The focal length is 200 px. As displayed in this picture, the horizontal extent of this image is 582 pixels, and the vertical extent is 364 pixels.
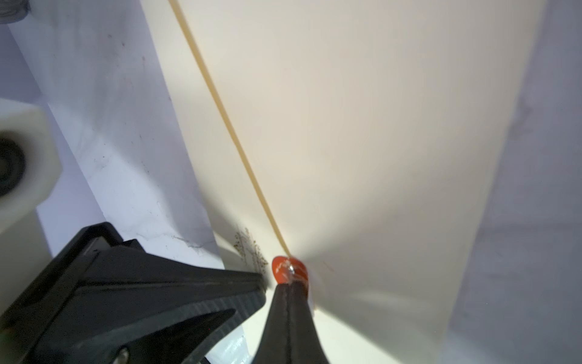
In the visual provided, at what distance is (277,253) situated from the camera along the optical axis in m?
0.100

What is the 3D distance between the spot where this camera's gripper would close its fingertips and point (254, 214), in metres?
0.038

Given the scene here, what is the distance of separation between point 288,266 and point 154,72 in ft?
0.358

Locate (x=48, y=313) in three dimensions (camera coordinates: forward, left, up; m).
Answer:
(0.080, 0.094, -0.050)

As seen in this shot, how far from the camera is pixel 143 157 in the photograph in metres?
0.156

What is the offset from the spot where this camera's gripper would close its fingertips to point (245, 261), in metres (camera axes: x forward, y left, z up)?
(0.026, 0.026, 0.004)

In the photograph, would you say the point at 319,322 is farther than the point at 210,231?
No

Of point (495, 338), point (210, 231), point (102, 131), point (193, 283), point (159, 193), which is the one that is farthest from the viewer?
point (102, 131)

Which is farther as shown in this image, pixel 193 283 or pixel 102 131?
pixel 102 131

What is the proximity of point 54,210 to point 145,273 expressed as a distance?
515 millimetres

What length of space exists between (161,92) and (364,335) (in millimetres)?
143

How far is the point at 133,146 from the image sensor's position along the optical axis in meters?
0.160

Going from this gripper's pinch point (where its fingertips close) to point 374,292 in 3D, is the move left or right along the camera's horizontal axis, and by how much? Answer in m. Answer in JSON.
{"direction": "right", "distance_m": 0.032}

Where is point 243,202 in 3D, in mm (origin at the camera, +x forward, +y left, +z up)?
(102, 22, -12)

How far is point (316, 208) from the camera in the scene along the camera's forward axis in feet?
0.247

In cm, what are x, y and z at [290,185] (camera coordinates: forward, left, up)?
(7.7, -0.1, -0.3)

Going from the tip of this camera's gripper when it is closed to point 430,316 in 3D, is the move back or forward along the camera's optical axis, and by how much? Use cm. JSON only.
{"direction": "back", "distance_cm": 3.2}

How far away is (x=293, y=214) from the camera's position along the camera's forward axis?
0.084 metres

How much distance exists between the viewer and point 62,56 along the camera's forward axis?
18.0cm

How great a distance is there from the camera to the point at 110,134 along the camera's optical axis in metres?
0.181

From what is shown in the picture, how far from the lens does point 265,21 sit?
2.01 inches

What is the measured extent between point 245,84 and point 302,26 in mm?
24

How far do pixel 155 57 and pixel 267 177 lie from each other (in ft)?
0.241

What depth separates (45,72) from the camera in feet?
0.796

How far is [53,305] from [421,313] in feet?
0.456

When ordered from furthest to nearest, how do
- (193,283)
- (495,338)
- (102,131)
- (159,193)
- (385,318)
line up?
(102,131) → (159,193) → (193,283) → (385,318) → (495,338)

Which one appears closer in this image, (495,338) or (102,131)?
(495,338)
